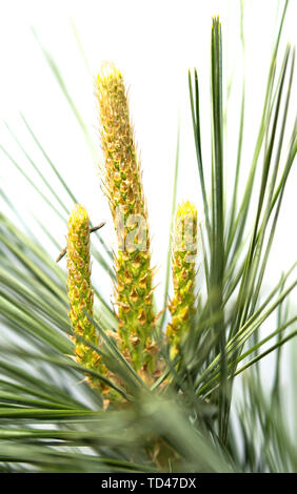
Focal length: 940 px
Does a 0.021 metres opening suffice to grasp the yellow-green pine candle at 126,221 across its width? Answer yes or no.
Yes.
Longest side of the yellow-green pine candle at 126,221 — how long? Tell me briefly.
I'd say 0.105 metres.
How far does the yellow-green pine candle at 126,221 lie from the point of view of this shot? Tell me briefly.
Close to 0.318 metres.
